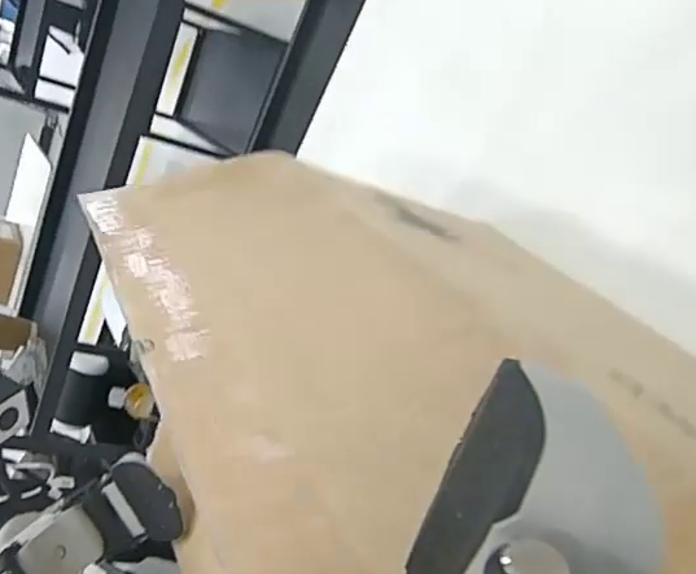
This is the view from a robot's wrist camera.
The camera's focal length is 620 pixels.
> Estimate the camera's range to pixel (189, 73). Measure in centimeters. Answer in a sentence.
From the viewpoint of this photo, pixel (189, 73) is 204.4 centimetres away.
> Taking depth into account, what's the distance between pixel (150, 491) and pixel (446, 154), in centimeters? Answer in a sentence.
The vector from pixel (150, 491) to pixel (446, 154) has a length of 32.4 centimetres.
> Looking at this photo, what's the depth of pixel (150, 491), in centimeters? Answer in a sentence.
Seen from the camera, pixel (150, 491) lies at a depth of 35.9 centimetres.
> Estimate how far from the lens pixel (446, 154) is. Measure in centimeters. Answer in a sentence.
Along the camera's viewing axis, pixel (446, 154) is 50.3 centimetres out.
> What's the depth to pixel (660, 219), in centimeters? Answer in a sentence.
From the viewpoint of this photo, pixel (660, 219) is 36.8 centimetres away.
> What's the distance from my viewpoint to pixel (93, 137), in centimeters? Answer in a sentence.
The camera is separated from pixel (93, 137) by 82.1 centimetres.
